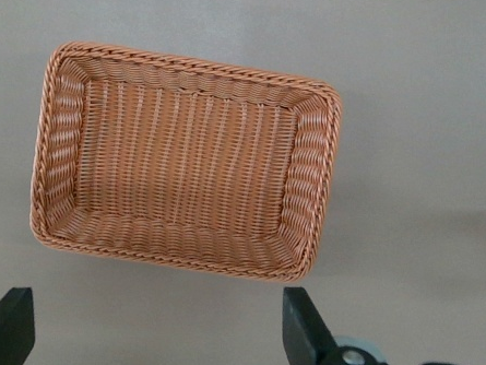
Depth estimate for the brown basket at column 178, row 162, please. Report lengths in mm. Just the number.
561
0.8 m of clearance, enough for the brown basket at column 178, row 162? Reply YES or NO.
YES
